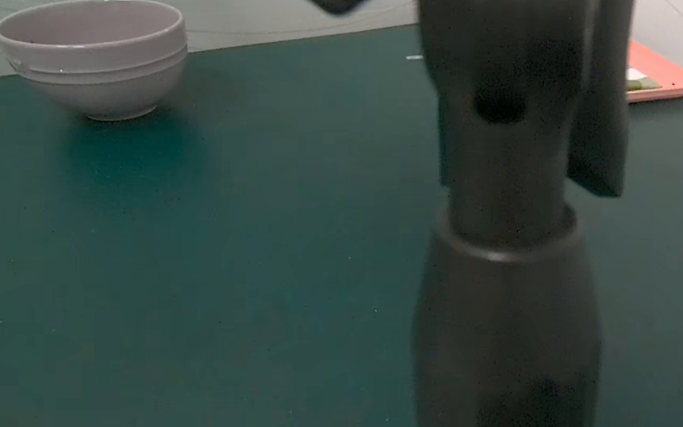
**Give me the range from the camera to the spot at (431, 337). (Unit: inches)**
2.5 in

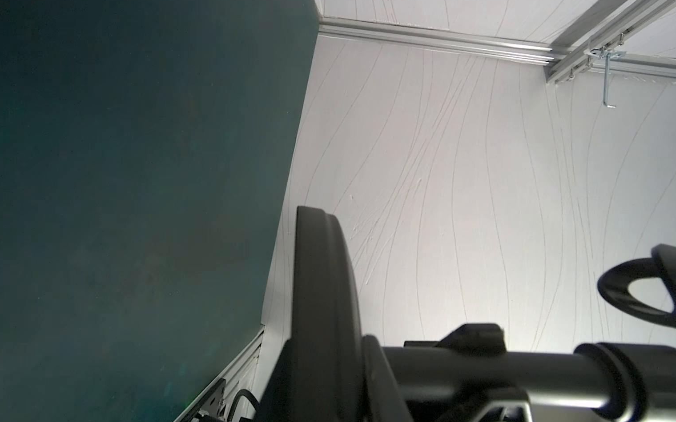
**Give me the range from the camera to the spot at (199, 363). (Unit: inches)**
17.4 in

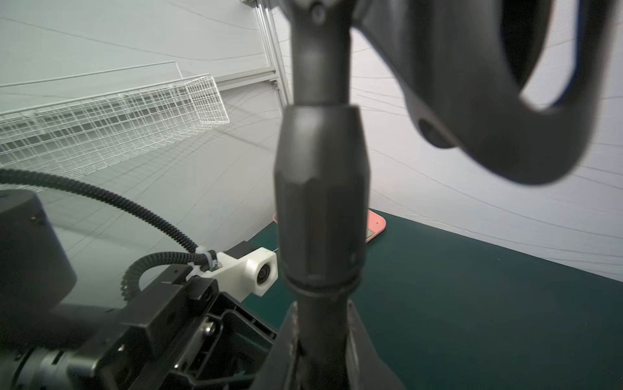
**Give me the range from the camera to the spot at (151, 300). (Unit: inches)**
5.3 in

